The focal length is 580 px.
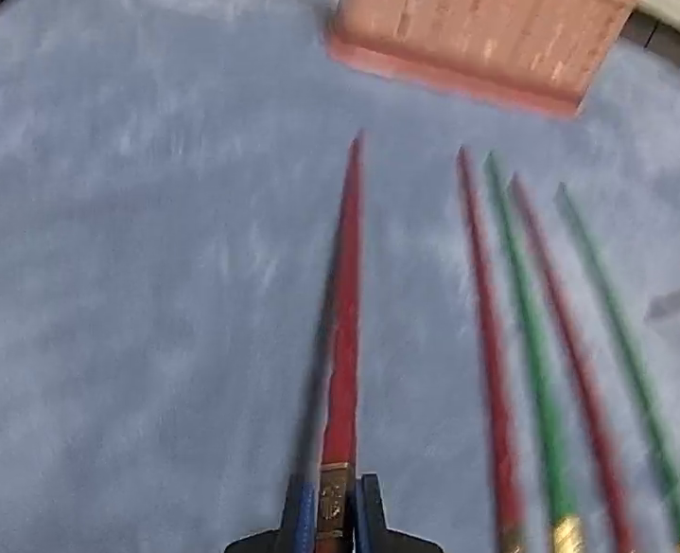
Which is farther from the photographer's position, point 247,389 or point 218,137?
point 218,137

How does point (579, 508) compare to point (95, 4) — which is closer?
point (579, 508)

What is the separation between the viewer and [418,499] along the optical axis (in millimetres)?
173

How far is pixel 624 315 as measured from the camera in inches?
10.22

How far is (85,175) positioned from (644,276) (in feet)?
0.927

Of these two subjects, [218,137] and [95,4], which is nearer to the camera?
[218,137]

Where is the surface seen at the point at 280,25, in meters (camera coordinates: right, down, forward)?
(-0.039, -0.171, 0.368)

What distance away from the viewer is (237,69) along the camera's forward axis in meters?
0.313

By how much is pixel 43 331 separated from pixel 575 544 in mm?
194

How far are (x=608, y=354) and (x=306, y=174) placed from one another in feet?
0.520

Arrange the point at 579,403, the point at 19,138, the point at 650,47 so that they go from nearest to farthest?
the point at 579,403, the point at 19,138, the point at 650,47

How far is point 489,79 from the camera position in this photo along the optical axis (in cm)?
36.4

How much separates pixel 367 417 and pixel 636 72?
533mm

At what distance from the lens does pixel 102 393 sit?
0.554ft

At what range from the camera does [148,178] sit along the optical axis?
0.237m

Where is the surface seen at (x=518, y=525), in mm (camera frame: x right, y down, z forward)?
(59, 80, 171)

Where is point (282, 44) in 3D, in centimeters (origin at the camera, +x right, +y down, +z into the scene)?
(-3.6, -14.8, 34.9)

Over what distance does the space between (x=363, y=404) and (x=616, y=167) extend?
0.900 feet

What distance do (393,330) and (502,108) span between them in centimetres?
21.8

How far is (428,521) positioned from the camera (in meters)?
0.168

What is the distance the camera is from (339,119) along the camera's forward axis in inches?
11.82

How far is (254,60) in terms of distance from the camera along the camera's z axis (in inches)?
12.84

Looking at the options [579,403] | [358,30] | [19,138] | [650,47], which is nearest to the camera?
[579,403]
